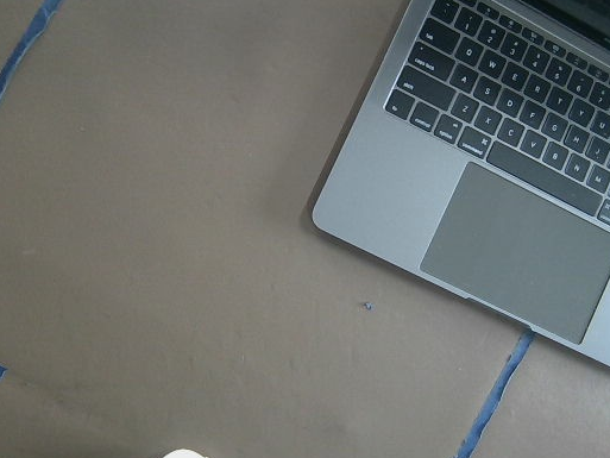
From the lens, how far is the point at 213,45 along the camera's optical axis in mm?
370

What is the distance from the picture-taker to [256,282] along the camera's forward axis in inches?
14.96

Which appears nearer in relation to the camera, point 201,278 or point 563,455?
point 201,278

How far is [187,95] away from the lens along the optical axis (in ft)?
1.21

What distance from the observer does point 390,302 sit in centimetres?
39.2

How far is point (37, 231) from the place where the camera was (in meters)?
0.36

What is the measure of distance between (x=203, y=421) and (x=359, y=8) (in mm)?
303

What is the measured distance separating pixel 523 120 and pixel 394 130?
0.316ft

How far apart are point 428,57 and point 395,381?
0.23m

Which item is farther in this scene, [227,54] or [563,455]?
[563,455]

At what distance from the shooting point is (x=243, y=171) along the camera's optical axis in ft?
1.23

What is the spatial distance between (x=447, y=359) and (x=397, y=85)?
0.20 metres

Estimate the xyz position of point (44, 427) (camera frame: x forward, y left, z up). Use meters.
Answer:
(0.367, 0.169, -0.129)

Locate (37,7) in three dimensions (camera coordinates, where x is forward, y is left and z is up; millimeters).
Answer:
(356, 172, 143)

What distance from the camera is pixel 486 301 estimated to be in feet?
1.30

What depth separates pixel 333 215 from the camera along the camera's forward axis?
0.38 metres

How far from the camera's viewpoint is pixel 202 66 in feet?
1.21

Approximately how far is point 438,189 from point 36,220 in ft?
0.88

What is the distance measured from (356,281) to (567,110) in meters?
0.20

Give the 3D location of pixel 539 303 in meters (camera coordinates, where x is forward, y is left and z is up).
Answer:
(0.401, -0.171, -0.055)
